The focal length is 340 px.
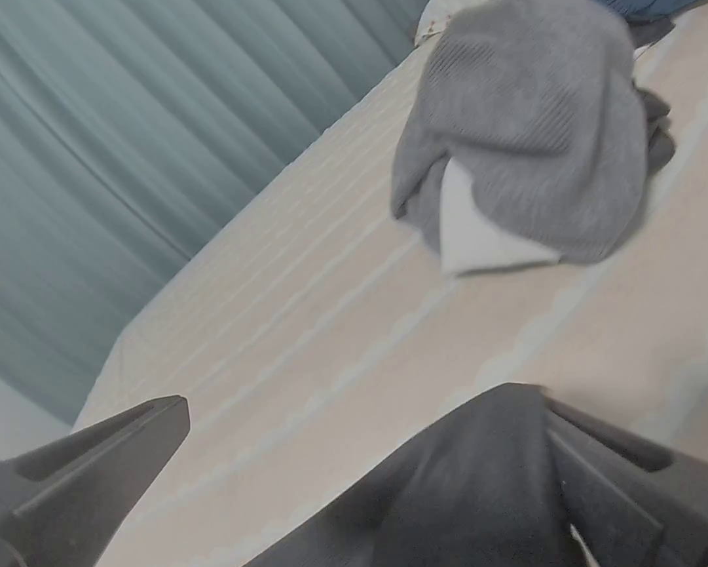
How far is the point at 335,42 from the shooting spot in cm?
108.7

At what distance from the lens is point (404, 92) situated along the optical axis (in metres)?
0.654

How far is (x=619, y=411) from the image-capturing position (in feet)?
0.393

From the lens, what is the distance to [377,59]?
1.152 metres

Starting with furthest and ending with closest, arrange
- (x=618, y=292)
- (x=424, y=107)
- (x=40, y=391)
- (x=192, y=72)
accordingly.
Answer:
(x=40, y=391) → (x=192, y=72) → (x=424, y=107) → (x=618, y=292)

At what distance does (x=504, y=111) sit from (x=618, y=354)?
0.461 feet

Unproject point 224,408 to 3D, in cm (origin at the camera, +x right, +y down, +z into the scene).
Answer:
(-12.8, 12.9, 32.5)

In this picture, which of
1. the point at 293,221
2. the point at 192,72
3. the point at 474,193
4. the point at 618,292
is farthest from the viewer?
the point at 192,72

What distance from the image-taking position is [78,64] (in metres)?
0.881

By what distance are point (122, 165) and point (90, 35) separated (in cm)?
54.3

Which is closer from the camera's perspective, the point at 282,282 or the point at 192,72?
the point at 282,282

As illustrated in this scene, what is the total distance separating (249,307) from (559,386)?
1.282 ft

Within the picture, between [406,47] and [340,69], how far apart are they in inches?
12.85

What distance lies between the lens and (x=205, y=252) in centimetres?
97.5

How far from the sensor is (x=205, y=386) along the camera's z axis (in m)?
0.385

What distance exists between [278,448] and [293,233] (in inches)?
14.08

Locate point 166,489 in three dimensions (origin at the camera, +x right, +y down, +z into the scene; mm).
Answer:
(-185, 216, 294)

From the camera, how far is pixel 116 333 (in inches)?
58.71

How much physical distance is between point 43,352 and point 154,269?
3.197ft

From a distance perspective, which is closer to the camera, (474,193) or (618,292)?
(618,292)

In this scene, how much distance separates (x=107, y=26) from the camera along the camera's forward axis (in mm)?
844

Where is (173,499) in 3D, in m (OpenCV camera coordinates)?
(-0.168, 0.214, 0.277)
